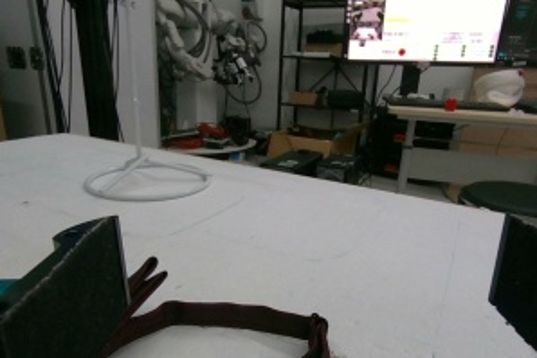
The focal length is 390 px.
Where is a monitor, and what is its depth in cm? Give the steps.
Position in the image: (406, 31)
Opposite edges: (348, 32), (500, 32)
Span in pixels = 500 − 348 = 152 px
Actual span ≈ 58.3 cm
Distance = focal length × actual span ÷ span in pixels = 390 × 58.3 ÷ 152 = 149.6 cm
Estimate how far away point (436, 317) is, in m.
0.23
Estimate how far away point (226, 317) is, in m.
0.21
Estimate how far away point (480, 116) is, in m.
1.30
